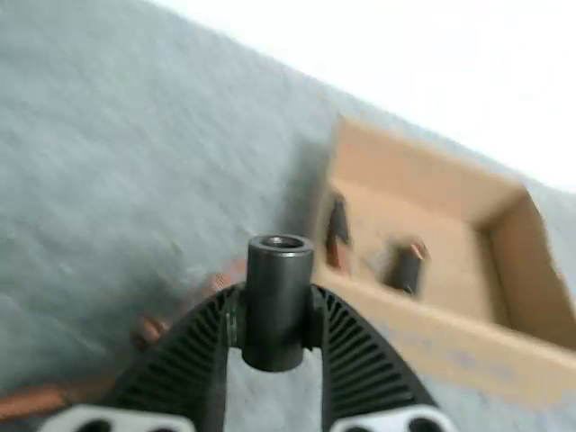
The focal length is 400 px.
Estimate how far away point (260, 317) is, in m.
0.114
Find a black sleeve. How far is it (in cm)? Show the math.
Position in the image: (278, 297)
Edges: (266, 371), (283, 235)
Apparent size = sqrt((283 - 266)^2 + (371 - 235)^2) = 137 px
Real size ≈ 4.0 cm
Distance = focal length * real size / apparent size = 400 * 4.0 / 137 = 11.7 cm
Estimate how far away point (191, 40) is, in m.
0.407
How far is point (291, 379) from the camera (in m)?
0.202
